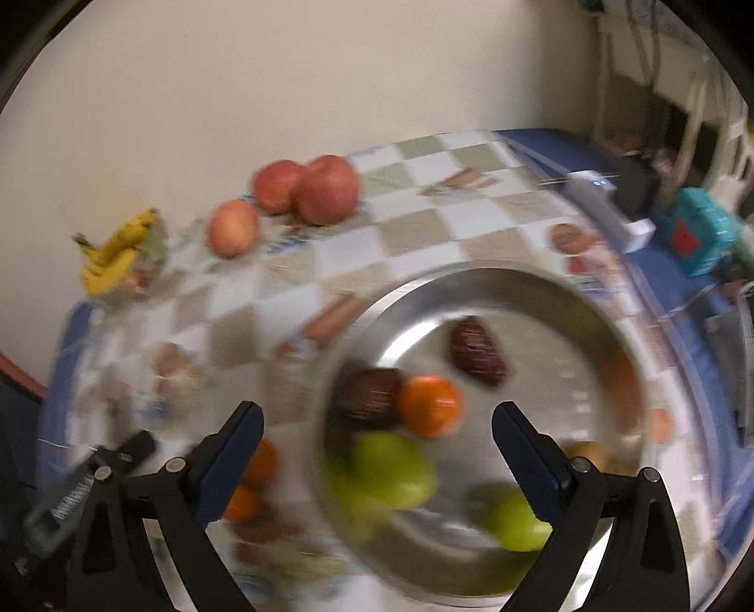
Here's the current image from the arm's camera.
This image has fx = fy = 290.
Prompt: how wide would u say the dark wrinkled fruit located at 475,353 is
Response: Roughly 30mm.

Prompt: What's the distance to the dark wrinkled fruit located at 475,353 from the camera position?
Response: Roughly 181mm.

